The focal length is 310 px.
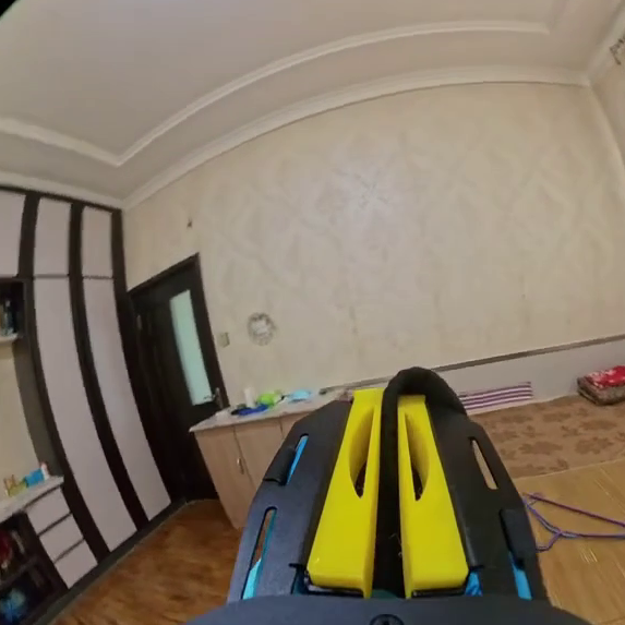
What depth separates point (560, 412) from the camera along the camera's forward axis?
1417mm

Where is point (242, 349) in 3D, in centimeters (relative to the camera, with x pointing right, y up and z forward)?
(-59.7, -29.1, 262.4)

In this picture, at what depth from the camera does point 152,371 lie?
3098mm

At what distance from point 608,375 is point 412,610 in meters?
2.430

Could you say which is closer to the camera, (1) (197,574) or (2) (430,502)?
(2) (430,502)

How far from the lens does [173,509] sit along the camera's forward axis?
2846 millimetres

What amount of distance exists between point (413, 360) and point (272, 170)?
1948mm

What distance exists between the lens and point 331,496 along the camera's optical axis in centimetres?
7.0

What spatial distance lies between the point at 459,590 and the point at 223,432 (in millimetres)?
2374

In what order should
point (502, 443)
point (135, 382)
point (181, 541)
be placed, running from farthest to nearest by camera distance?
point (135, 382) → point (181, 541) → point (502, 443)

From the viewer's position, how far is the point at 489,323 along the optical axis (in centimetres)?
195.1

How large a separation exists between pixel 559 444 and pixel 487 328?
102.8 cm

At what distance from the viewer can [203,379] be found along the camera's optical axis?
2.835 m

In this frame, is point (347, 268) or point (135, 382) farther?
point (135, 382)

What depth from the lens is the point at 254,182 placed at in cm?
262.4

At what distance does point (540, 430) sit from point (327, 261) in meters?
1.876

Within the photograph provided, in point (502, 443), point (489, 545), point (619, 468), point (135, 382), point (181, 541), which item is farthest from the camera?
point (135, 382)

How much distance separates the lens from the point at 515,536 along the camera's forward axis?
0.155 feet

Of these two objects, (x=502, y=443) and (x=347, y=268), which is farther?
(x=347, y=268)

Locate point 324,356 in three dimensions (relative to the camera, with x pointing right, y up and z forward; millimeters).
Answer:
(90, -330, 2370)

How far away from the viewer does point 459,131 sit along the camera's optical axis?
206.8 cm

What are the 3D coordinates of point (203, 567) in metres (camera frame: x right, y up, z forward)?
(-0.952, -1.744, 1.707)

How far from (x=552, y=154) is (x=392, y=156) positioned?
126.3cm
